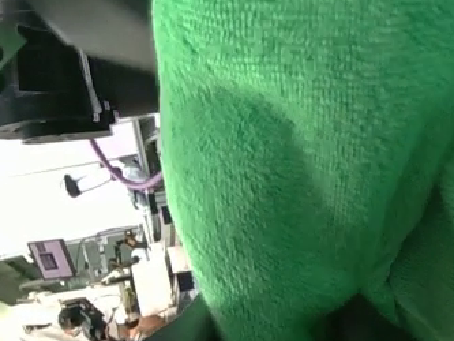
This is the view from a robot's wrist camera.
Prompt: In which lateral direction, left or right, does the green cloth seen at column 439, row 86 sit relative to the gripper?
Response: right

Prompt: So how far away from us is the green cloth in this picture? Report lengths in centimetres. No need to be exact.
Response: approx. 9 cm

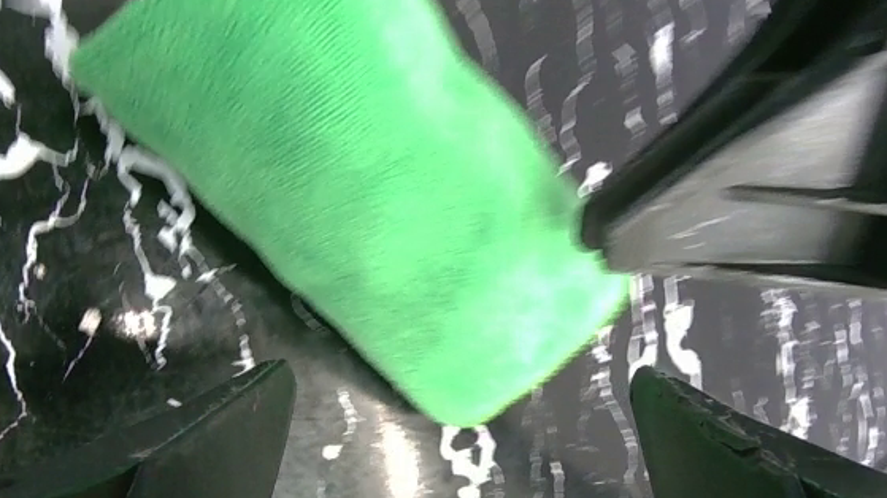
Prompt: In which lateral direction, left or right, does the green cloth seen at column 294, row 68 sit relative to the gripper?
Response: left

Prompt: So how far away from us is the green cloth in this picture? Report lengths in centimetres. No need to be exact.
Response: approx. 15 cm

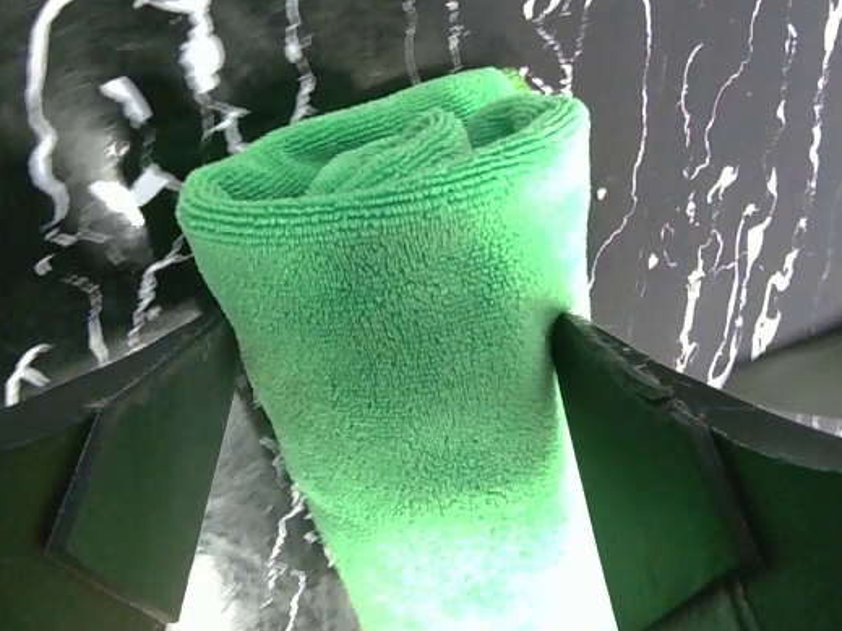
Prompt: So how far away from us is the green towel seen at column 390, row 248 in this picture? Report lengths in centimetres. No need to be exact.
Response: approx. 12 cm

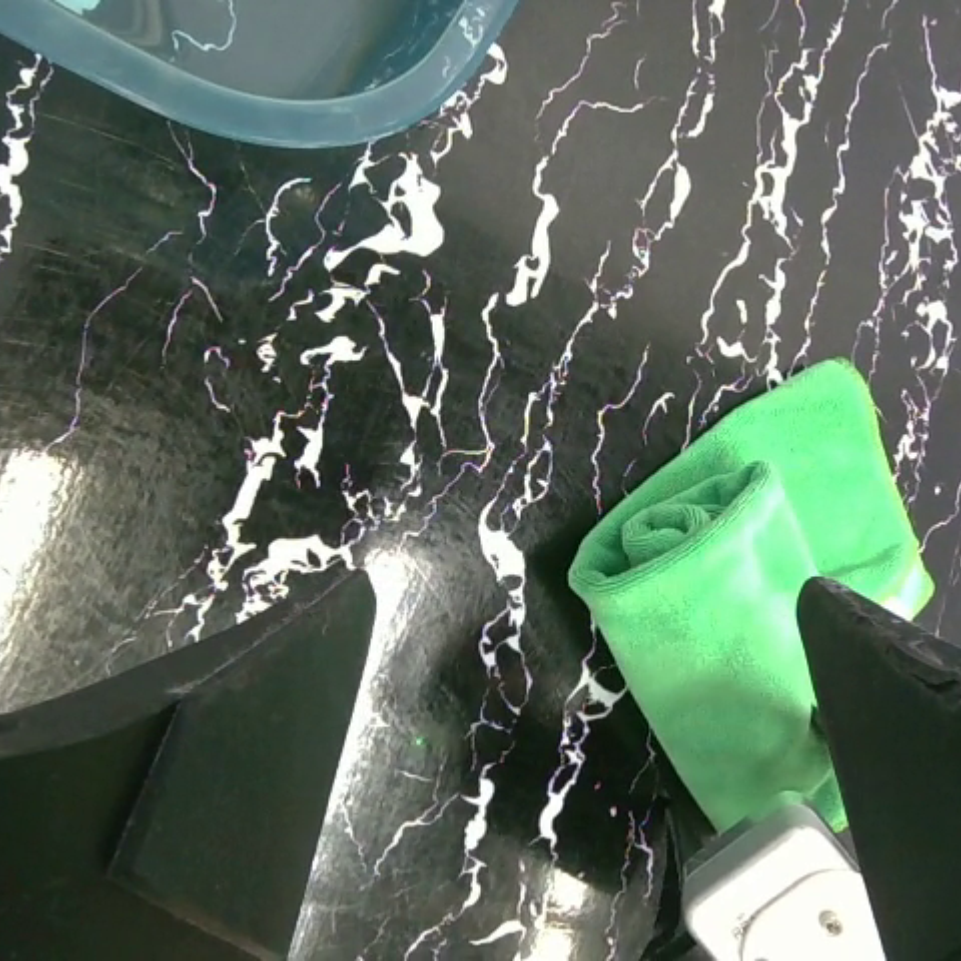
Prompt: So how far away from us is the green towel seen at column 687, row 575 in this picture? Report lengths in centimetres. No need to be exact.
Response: approx. 29 cm

